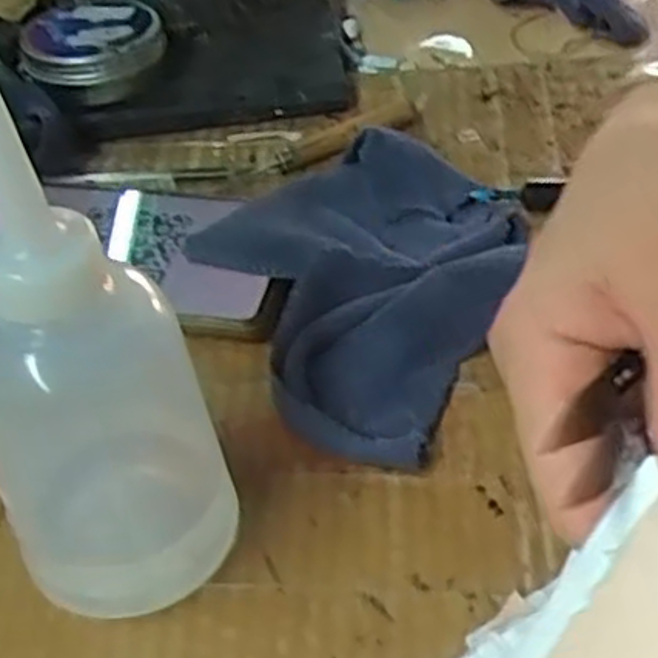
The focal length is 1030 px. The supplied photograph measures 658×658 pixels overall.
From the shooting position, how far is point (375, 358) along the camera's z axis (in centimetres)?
35.4

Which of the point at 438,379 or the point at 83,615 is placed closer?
the point at 83,615

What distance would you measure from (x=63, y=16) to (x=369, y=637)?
35.5 centimetres

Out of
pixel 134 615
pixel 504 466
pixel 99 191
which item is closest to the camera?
pixel 134 615

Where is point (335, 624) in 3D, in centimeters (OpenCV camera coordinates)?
(0.2, 8.5, 29.5)

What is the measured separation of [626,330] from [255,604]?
13.8 cm

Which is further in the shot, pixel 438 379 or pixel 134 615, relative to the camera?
pixel 438 379

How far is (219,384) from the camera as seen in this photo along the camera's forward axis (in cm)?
37.3

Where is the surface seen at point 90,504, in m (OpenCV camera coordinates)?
(-0.063, 0.046, 0.273)

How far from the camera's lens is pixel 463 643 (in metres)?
0.29

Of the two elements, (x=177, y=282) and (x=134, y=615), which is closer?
(x=134, y=615)

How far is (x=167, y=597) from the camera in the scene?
299 mm

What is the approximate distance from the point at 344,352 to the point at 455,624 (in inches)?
4.04

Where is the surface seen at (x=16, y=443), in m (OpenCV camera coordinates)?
(-0.080, 0.029, 0.265)

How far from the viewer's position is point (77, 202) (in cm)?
44.0

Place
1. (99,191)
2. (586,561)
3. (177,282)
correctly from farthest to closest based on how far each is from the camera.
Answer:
(99,191), (177,282), (586,561)

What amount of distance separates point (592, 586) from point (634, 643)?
0.051ft

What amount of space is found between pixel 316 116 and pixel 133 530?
265mm

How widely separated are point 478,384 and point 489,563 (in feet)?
0.24

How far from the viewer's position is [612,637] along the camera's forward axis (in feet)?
0.70

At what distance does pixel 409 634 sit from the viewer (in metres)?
0.29

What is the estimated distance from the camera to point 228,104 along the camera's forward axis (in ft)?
1.62

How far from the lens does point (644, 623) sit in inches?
8.25
